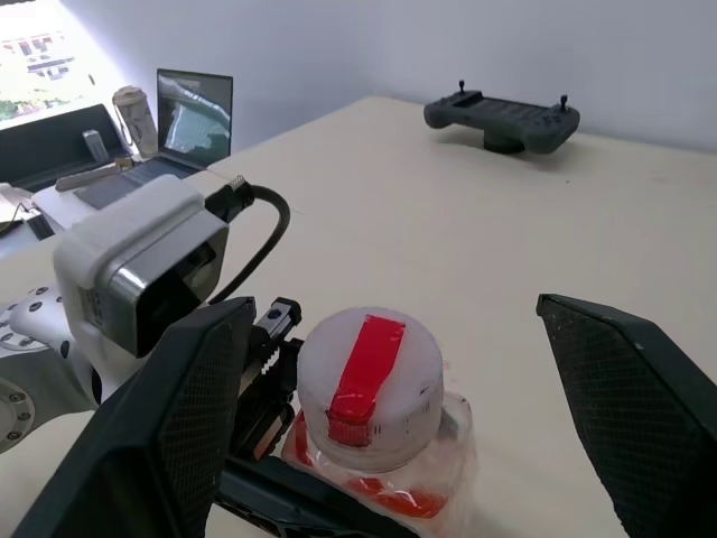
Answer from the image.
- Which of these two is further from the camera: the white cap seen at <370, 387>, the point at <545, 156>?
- The point at <545, 156> is further away.
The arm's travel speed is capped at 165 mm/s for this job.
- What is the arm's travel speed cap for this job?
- The arm's travel speed is capped at 165 mm/s.
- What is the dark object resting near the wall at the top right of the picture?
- It is a dark handheld controller with two small joysticks.
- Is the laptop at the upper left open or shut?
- The laptop is open.
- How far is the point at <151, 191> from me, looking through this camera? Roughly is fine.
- Roughly 5 inches from the viewpoint.
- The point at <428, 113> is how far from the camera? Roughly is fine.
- About 25 inches.
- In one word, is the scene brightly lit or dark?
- Bright
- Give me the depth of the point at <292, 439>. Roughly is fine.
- About 5 inches from the camera.
